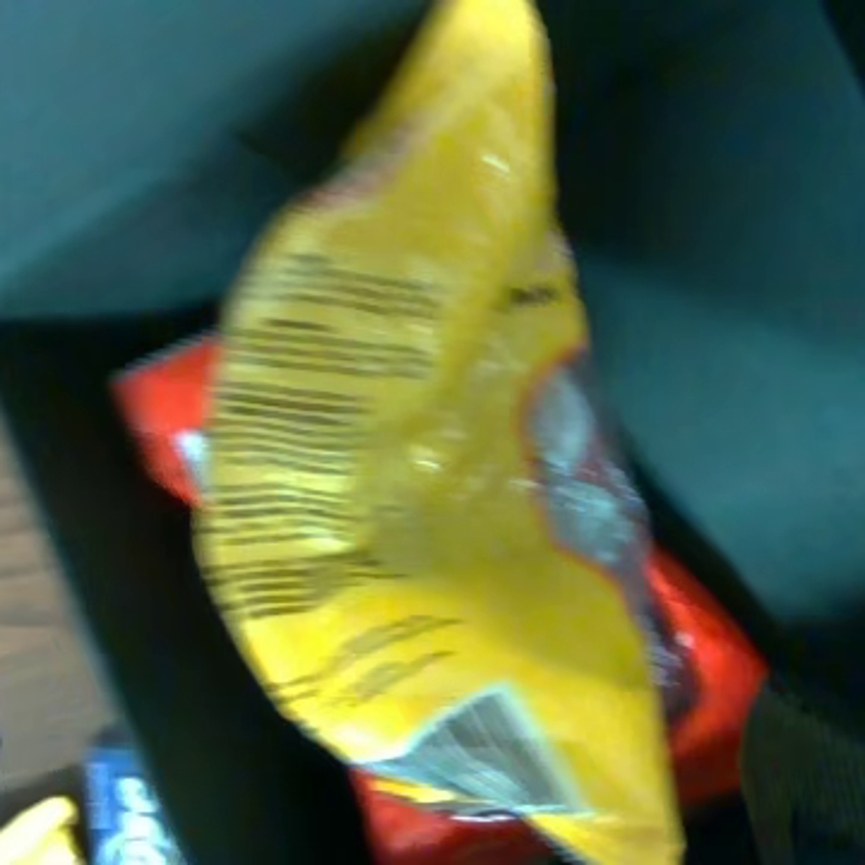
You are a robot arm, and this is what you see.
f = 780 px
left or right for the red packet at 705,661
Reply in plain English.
Relative to the end effector, the red packet at 705,661 falls on the right.

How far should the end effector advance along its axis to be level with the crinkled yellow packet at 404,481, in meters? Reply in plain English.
Only counting the approach direction, the crinkled yellow packet at 404,481 is forward of the fingertip plane by 0.037 meters.

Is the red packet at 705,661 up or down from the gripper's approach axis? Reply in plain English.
For pointing at the red packet at 705,661, the required vertical shift in gripper coordinates is down.

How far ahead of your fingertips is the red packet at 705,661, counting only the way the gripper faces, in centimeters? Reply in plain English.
Along the gripper's pointing direction, the red packet at 705,661 lies ahead of the fingertips by 5.7 centimeters.

